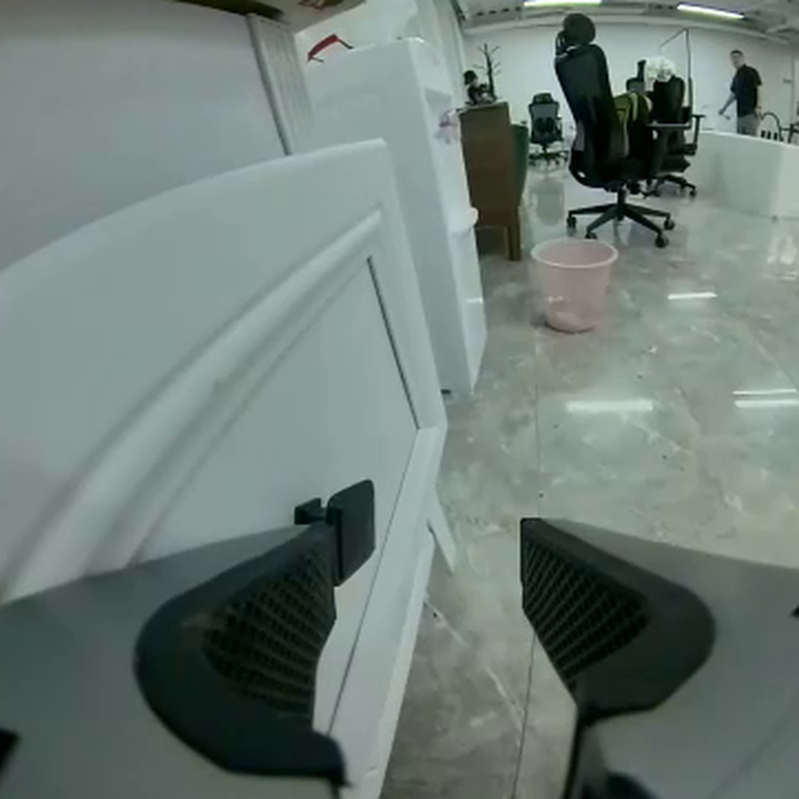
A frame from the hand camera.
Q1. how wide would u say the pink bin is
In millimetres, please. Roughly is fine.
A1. 226 mm.

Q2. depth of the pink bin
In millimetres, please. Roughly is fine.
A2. 928 mm.

